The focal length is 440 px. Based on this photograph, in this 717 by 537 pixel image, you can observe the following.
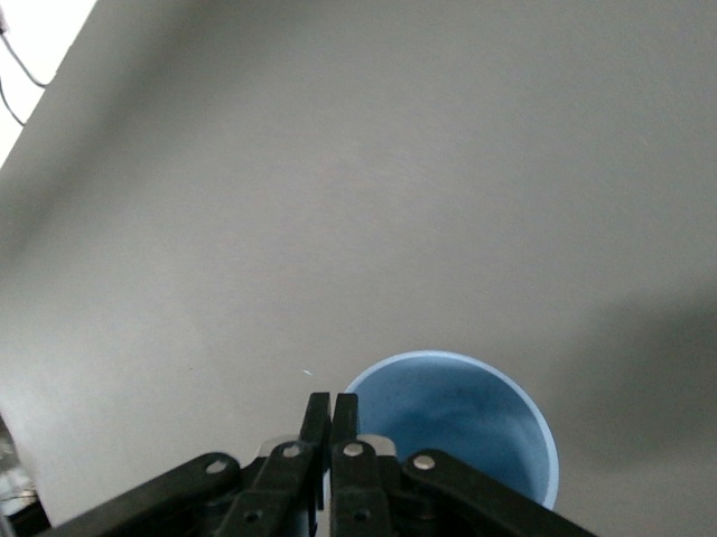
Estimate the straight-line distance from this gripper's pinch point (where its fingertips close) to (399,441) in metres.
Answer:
0.040

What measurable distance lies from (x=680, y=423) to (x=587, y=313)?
0.287ft

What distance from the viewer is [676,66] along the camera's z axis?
24.0cm

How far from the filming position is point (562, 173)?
0.919ft

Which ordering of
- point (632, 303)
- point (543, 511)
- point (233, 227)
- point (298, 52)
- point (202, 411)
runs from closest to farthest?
1. point (543, 511)
2. point (632, 303)
3. point (298, 52)
4. point (233, 227)
5. point (202, 411)

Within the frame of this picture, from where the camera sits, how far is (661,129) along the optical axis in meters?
0.249

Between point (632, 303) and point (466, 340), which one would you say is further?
point (466, 340)

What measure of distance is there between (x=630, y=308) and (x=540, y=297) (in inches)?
2.14

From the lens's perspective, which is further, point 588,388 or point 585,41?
point 588,388

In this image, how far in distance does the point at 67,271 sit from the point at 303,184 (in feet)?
1.559

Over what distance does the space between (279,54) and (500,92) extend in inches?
7.72

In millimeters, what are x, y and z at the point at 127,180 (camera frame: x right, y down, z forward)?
(-286, -113, 525)

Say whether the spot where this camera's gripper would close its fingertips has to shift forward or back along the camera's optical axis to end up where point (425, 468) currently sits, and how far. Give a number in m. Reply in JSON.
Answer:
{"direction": "back", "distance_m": 0.056}

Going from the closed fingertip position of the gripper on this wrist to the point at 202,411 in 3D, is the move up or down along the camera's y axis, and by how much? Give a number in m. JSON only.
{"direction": "down", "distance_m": 0.111}

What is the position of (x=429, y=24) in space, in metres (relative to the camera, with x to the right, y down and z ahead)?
(0.048, -0.176, 0.303)

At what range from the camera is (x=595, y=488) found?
1.019ft

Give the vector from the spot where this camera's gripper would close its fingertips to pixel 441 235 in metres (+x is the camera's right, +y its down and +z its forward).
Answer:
(0.071, -0.091, 0.167)

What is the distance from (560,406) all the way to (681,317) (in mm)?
100

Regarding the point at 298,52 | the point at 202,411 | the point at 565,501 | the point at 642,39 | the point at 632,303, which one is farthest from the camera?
the point at 202,411

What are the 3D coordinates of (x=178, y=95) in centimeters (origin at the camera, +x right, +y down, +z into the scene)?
(-19.0, -18.5, 44.7)

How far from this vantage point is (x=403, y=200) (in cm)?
34.2

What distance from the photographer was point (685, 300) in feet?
0.854

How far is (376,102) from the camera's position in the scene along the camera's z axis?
33.6 centimetres

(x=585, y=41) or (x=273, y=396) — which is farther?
(x=273, y=396)

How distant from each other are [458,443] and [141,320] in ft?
1.669

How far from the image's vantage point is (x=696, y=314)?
0.259 meters

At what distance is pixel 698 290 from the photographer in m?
0.256
